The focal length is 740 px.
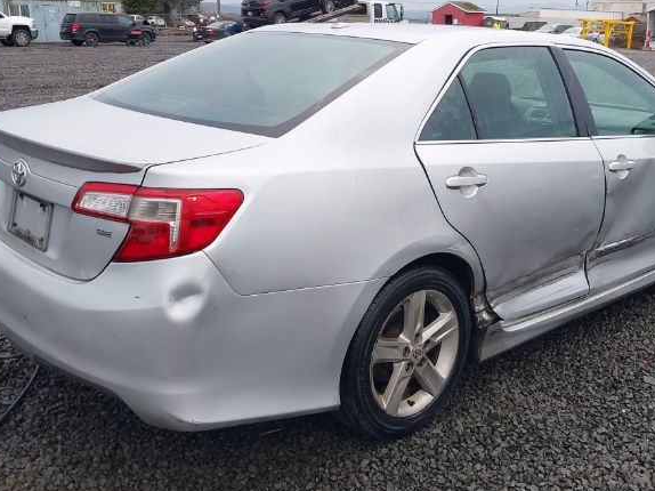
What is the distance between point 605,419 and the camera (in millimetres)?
2994

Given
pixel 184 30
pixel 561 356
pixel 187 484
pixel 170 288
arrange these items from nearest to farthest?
pixel 170 288
pixel 187 484
pixel 561 356
pixel 184 30

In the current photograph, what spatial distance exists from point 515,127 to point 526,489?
58.3 inches

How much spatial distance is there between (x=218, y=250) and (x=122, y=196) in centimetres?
33

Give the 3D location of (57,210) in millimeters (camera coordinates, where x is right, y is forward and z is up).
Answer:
(-861, 2444, 113)

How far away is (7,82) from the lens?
1514cm

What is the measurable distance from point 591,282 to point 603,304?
18 cm

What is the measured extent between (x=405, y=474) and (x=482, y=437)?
391 mm

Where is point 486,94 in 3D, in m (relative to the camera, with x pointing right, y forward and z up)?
(0.67, 3.09, 0.64)

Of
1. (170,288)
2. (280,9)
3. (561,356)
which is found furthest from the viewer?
(280,9)

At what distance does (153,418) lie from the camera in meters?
2.30

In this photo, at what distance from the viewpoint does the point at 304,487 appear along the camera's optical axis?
2.59 meters

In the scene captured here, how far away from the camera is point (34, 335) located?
2.50m

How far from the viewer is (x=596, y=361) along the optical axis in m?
3.49

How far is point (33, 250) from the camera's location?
8.38 ft

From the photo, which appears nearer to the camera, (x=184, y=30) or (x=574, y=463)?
(x=574, y=463)

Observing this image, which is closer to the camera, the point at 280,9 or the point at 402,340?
the point at 402,340

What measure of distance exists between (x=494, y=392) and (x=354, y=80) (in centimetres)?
147

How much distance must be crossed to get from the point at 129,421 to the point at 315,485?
81cm

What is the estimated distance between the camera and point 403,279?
2607 mm

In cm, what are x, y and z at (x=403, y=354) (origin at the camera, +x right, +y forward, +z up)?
(28, 274, -40)

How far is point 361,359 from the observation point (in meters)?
2.55
